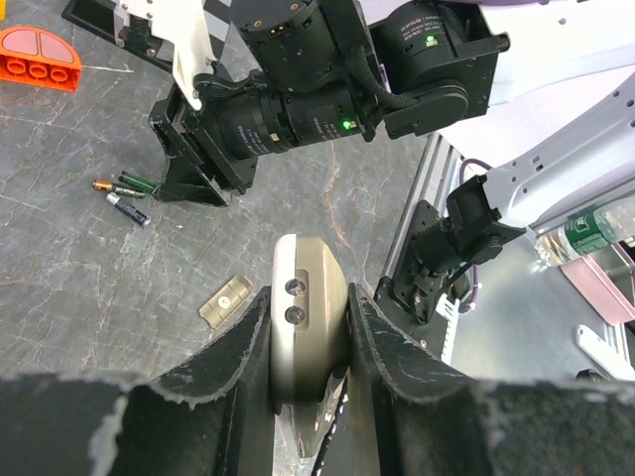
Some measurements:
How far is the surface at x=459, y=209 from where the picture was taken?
I'd estimate 50.5 cm.

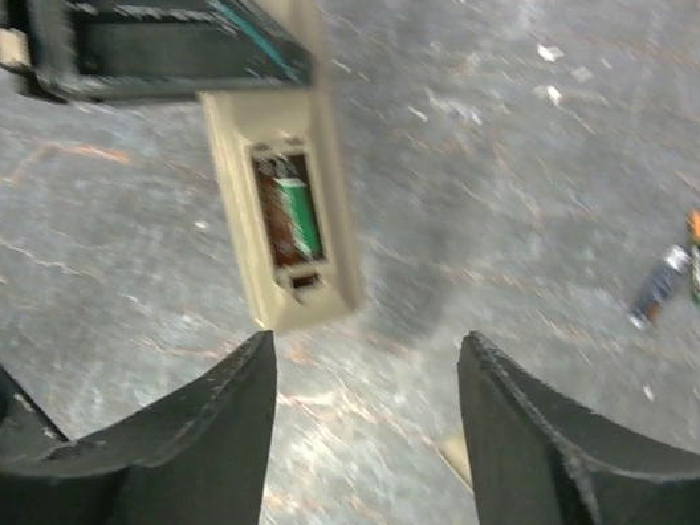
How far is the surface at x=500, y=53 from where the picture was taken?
I'd estimate 31.9 cm.

